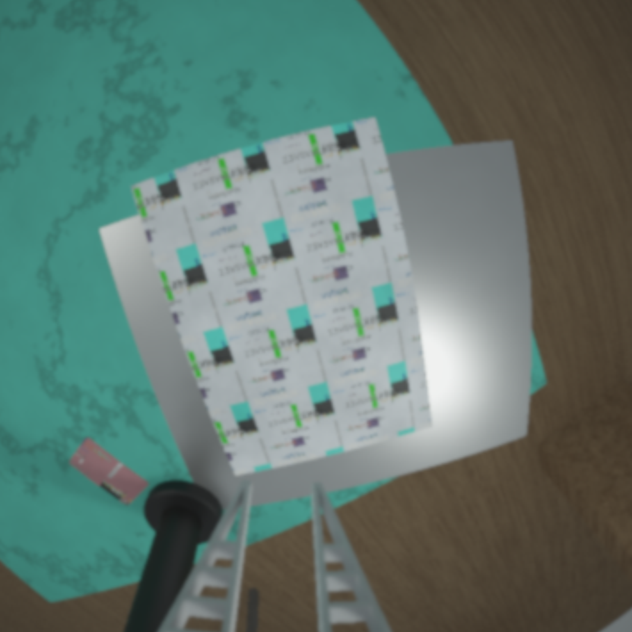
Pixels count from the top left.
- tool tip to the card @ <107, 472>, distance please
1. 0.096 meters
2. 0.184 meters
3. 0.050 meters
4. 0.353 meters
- 4
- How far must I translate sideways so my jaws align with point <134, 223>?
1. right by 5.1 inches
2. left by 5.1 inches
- 2
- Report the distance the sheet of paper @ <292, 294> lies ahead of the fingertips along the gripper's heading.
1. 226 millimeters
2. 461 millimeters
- 1
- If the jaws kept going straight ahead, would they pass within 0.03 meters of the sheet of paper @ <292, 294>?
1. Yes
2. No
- 1
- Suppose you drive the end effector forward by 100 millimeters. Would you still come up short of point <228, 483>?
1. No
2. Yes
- 2
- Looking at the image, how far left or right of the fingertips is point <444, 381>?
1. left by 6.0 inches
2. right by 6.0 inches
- 2
